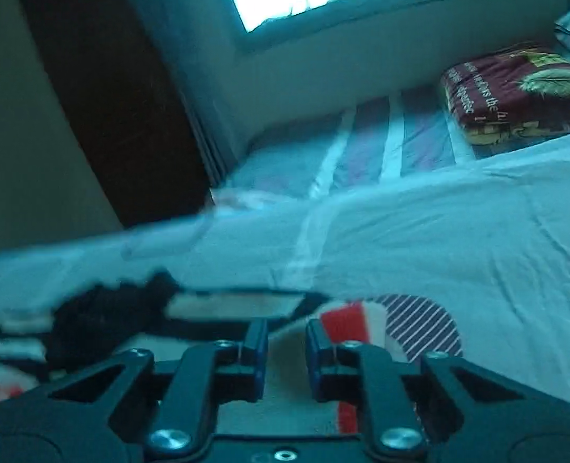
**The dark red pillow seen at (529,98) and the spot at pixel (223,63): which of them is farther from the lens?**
spot at pixel (223,63)

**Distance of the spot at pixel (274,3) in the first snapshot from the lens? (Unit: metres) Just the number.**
1.59

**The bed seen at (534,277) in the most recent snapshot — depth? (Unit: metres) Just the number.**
0.19

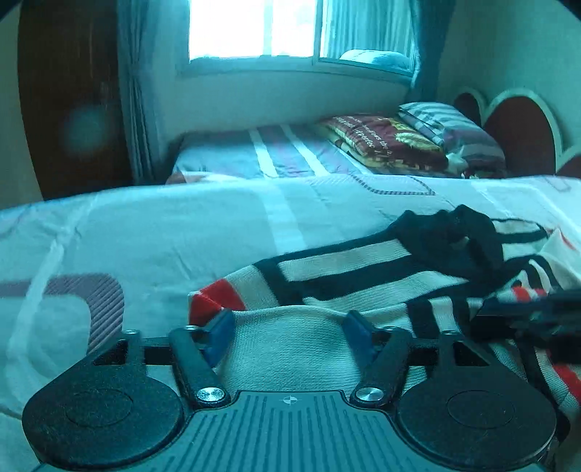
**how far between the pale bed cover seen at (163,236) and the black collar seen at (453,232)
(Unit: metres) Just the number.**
0.27

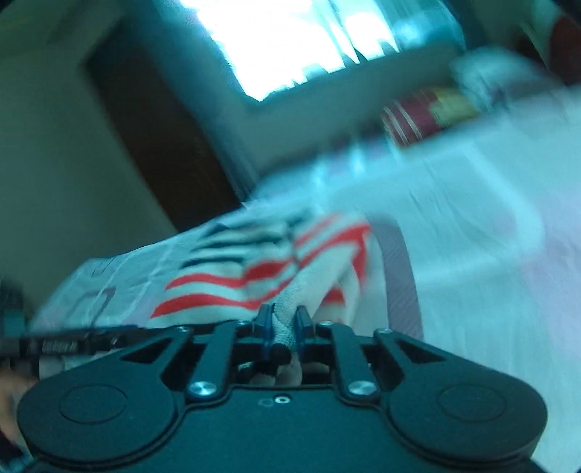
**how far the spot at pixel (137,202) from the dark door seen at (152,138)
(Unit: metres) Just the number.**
0.59

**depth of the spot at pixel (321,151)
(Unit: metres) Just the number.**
1.57

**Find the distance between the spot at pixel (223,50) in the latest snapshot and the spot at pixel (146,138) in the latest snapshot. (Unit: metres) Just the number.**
0.93

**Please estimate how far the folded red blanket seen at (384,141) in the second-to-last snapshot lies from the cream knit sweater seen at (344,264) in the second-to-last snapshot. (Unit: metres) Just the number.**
1.09

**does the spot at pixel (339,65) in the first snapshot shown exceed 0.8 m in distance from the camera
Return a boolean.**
true

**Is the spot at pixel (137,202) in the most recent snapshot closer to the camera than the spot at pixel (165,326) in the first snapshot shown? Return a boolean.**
false

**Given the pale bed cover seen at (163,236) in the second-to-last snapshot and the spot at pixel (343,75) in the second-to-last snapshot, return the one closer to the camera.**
pale bed cover seen at (163,236) in the second-to-last snapshot

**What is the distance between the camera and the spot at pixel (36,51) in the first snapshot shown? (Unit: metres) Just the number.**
1.83

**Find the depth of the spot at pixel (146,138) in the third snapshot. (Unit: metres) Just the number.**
1.86

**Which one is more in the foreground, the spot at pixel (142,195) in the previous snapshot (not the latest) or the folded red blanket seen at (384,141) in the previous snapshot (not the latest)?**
spot at pixel (142,195) in the previous snapshot (not the latest)

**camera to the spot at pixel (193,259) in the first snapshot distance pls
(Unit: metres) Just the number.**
0.35

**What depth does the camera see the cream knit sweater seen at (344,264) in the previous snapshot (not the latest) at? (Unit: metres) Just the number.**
0.19

